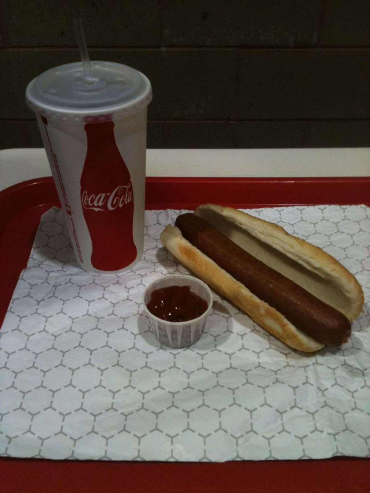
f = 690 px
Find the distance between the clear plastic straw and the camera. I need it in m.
Approximately 0.485 m.
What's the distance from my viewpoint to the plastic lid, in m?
Approximately 0.479 m.
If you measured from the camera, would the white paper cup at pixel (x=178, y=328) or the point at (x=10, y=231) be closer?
The white paper cup at pixel (x=178, y=328).
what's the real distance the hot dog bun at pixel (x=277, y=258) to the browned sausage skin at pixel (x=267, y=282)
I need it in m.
Approximately 0.050 m.
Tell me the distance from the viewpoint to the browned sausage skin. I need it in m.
Approximately 0.501 m.
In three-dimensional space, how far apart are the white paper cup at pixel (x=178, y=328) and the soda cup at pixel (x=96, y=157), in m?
Approximately 0.136 m.
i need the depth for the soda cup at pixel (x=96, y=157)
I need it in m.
Approximately 0.494 m.
